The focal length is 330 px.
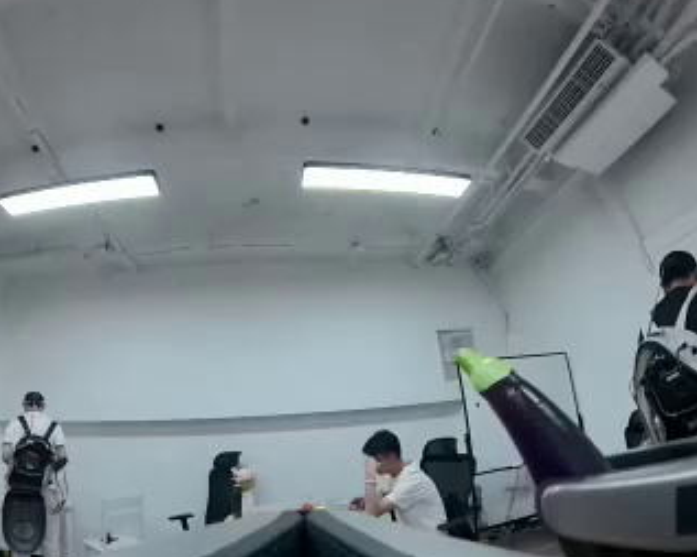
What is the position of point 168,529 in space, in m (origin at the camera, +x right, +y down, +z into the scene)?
(-1.705, 2.342, 2.289)

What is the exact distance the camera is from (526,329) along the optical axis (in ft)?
12.267

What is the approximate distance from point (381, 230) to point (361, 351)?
1.376 metres

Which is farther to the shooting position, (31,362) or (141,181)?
(31,362)

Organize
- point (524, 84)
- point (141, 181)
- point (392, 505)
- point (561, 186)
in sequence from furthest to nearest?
point (561, 186) > point (524, 84) > point (141, 181) > point (392, 505)

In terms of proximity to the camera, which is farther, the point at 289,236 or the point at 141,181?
the point at 289,236

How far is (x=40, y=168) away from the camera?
217.0 centimetres

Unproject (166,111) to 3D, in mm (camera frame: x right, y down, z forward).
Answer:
(-1287, -1291, 2199)

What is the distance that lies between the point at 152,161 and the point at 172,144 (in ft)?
0.839

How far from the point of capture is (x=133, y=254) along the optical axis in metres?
3.144

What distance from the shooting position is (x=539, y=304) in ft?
11.668

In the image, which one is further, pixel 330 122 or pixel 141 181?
pixel 330 122

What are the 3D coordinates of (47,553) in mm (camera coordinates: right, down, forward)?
(-2343, 2032, 1375)

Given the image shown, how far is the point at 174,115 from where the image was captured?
2.248m

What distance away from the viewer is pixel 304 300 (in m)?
3.608

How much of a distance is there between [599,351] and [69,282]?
18.334 feet

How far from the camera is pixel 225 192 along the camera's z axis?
9.790 ft

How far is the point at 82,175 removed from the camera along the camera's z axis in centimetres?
237.5

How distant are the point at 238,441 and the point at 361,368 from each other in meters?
1.485

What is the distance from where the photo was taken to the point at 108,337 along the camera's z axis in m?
2.913

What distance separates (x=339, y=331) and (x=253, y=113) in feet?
7.322

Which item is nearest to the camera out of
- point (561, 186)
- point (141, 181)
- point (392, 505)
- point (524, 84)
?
point (392, 505)

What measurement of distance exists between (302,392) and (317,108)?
2547mm
